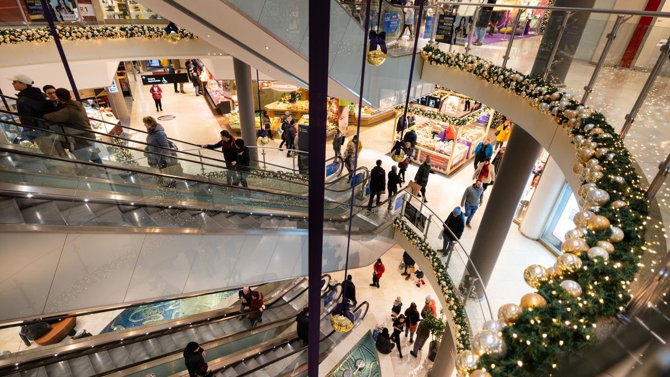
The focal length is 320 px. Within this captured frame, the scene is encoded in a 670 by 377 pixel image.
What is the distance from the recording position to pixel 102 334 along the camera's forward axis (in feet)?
16.5

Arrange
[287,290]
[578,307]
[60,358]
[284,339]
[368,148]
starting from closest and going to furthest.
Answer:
[578,307], [60,358], [284,339], [287,290], [368,148]

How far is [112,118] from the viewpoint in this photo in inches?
477

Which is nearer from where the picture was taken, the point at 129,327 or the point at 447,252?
the point at 447,252

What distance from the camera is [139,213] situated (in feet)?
13.4

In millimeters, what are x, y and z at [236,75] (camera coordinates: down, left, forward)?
(-3344, 2922, 9602)

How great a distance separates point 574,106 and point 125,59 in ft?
35.9

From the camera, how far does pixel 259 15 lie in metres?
4.39

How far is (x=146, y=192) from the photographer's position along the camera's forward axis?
433cm

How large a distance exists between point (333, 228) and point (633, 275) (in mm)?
4604

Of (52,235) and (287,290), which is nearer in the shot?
(52,235)

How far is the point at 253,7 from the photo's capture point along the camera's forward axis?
4.30 m

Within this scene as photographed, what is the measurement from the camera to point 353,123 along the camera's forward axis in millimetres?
15703

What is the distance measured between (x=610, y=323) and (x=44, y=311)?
471cm

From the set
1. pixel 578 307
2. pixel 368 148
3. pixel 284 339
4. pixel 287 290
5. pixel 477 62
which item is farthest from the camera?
pixel 368 148

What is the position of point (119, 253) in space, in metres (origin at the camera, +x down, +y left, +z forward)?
(0.75, 2.50, 3.76)

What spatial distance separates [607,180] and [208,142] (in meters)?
12.3

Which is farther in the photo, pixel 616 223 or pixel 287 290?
pixel 287 290

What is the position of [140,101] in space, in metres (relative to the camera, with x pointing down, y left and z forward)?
(-4.40, 9.84, 16.38)

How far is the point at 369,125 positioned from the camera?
51.9 feet

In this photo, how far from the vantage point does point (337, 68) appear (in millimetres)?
5609

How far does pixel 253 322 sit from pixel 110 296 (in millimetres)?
3289

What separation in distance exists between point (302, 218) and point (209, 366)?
2.89 m
